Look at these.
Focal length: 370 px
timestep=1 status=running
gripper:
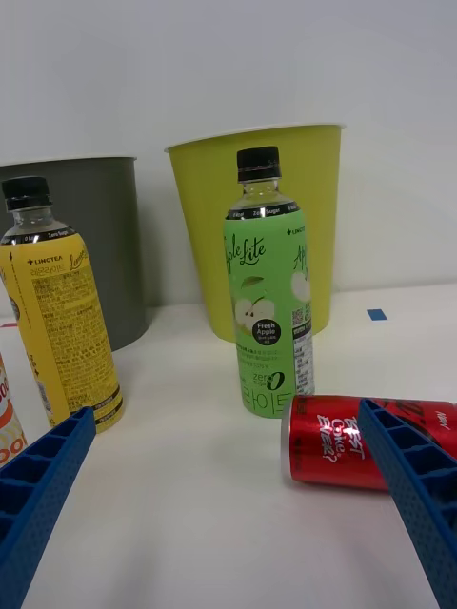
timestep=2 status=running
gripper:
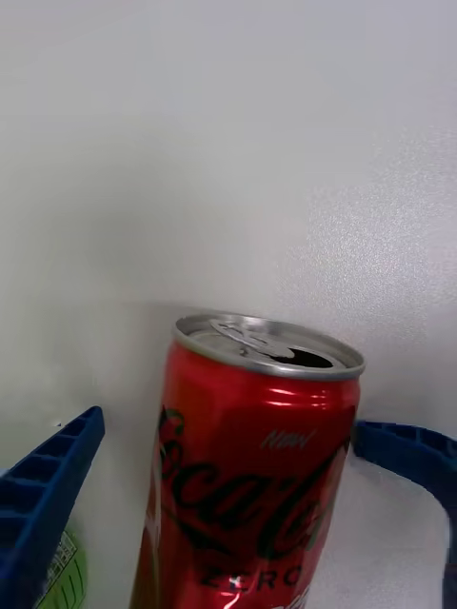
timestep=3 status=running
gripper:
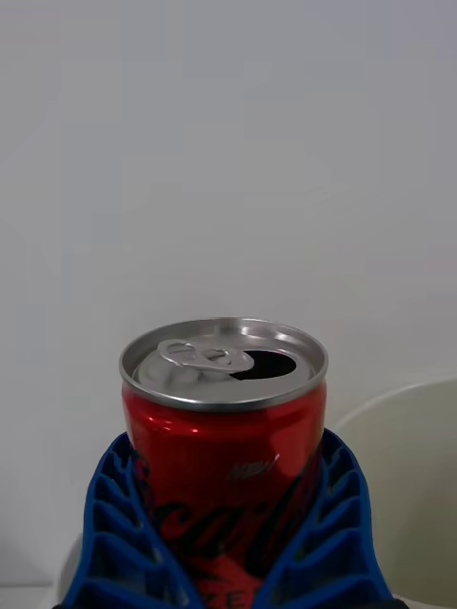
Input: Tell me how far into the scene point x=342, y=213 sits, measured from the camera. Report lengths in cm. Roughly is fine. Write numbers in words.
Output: Thirty-two centimetres
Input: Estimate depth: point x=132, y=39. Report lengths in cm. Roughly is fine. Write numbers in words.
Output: Thirty-three centimetres
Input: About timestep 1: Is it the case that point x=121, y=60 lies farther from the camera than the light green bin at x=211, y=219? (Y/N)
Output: Y
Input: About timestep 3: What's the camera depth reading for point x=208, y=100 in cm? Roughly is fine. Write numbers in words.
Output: Thirty-three centimetres
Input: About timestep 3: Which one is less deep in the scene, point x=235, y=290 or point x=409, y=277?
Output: Point x=409, y=277
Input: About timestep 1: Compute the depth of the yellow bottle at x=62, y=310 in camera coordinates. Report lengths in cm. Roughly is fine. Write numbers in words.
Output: Twenty-eight centimetres
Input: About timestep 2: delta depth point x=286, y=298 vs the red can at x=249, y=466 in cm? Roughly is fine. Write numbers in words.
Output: Five centimetres
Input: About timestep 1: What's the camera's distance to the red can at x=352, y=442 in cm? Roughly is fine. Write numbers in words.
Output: Twenty-one centimetres
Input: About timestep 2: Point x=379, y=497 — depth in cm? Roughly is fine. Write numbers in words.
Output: Thirteen centimetres
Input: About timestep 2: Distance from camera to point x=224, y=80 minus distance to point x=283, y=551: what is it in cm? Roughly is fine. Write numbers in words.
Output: Four centimetres
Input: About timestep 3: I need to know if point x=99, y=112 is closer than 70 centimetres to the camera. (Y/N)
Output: Y
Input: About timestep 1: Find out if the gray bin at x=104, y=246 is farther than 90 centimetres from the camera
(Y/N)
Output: N
